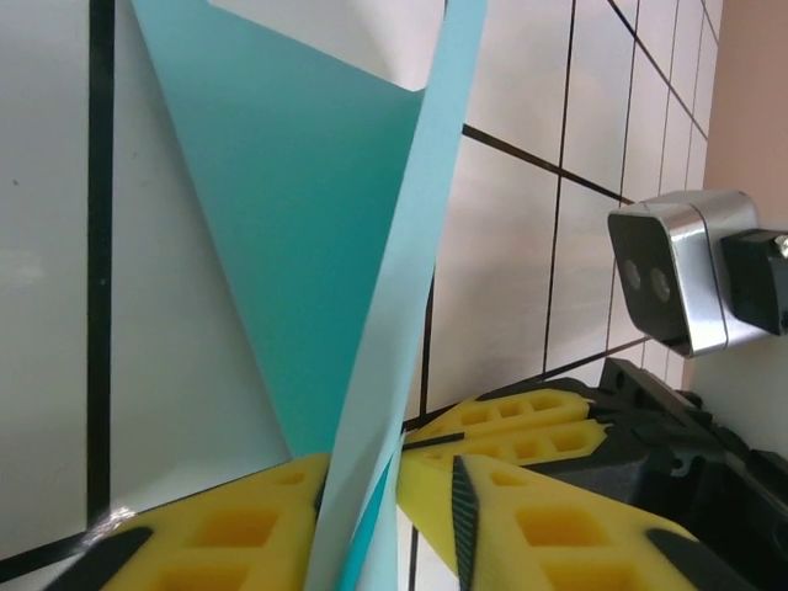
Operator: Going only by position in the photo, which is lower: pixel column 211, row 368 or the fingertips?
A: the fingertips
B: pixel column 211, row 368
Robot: A
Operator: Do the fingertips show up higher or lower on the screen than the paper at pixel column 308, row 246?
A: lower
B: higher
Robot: A
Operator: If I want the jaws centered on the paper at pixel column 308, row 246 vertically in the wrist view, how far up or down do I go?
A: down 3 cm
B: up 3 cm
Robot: B
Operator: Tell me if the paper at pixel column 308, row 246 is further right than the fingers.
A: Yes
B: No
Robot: B
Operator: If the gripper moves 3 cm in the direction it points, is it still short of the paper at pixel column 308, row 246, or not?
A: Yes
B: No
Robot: A
